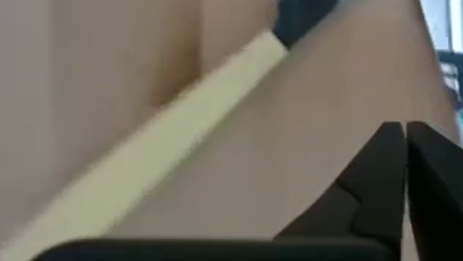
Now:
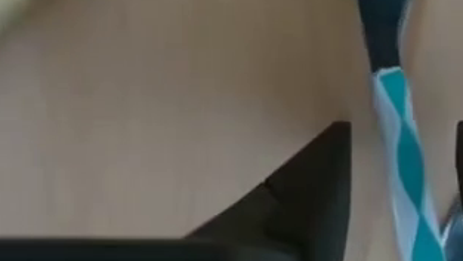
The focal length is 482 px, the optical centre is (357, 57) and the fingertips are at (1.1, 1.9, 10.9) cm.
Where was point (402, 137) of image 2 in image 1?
out of view
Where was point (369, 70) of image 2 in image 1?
[453, 116]
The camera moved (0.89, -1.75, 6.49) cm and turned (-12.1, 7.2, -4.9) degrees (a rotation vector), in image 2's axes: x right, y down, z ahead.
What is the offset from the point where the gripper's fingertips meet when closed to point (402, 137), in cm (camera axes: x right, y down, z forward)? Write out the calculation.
In image 1: out of view, so can't triangulate
Estimated depth ≈ 11.1 cm
Right of the camera = (x - centre x) * depth / focal length = (402 - 357) * 11.1 / 482 = 1.0 cm
Down from the camera = (y - centre y) * depth / focal length = (137 - 57) * 11.1 / 482 = 1.8 cm
Offset = (right, down, depth) - fingertips = (1.0, 1.8, 11.1) - (1.1, 1.9, 10.9) = (-0.1, -0.1, 0.2) cm
Would the fingertips close on that exact spot? yes
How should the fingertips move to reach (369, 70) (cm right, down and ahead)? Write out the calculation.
In image 1: (453, 116)
Lens distortion: small
With the camera's turn undone = (453, 116) rotated by (12.1, -7.2, 4.9) degrees = (390, 19)
Parallax in y = 19 - 70 = -51 px
Pixels from centre = 19 - 57 = -38 px
Depth = (focal length * move down - pixels from centre * move ahead) / parallax = (482 * (-1.75) - (-38) * 6.49) / (-51) = (-843.5 - (-246.62)) / (-51) = -596.88 / (-51) = 11.7 cm
Right of the camera = (x - centre x) * depth / focal length = (369 - 357) * 11.7 / 482 = 0.3 cm
Down from the camera = (y - centre y) * depth / focal length = (70 - 57) * 11.7 / 482 = 0.3 cm
Offset = (right, down, depth) - fingertips = (0.3, 0.3, 11.7) - (1.1, 1.9, 10.9) = (-0.8, -1.6, 0.8) cm
Would the fingertips close on that exact spot? maybe
